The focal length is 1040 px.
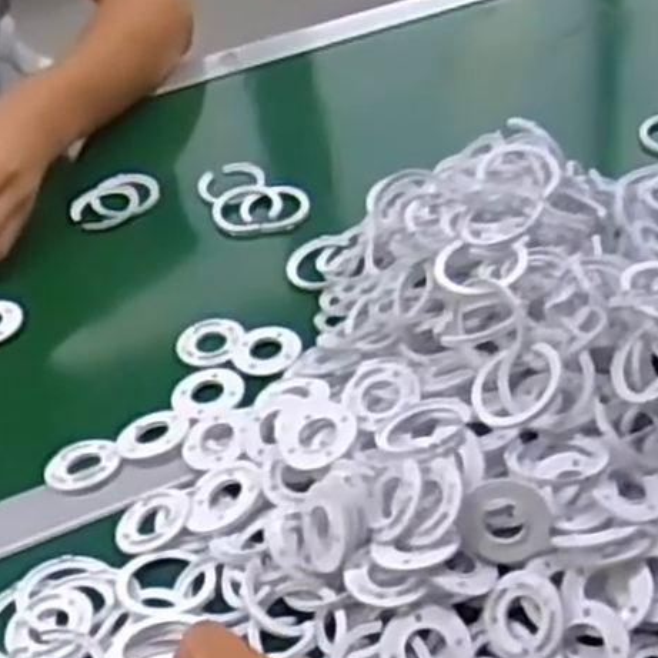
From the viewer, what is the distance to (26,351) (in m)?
1.183

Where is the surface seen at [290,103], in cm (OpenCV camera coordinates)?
(-6.6, -43.1, 212.5)

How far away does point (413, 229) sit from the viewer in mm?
594

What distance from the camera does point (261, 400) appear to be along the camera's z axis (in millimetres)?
635

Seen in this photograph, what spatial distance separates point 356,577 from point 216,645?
12.2 centimetres

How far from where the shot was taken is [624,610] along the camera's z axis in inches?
18.64

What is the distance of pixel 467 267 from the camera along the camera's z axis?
0.569m

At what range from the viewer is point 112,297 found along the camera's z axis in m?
1.189

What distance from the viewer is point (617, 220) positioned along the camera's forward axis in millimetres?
641

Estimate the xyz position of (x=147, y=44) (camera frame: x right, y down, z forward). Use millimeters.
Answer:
(-145, -230, 921)

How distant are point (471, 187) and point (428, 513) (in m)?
0.200

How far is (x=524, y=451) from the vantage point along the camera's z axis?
531mm

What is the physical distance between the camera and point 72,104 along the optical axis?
2.787 feet

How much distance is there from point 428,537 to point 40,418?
0.803 metres

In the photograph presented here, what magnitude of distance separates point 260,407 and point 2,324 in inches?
8.70

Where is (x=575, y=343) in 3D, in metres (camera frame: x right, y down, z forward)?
(0.127, 0.008, 0.523)

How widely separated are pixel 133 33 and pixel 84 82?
2.84 inches
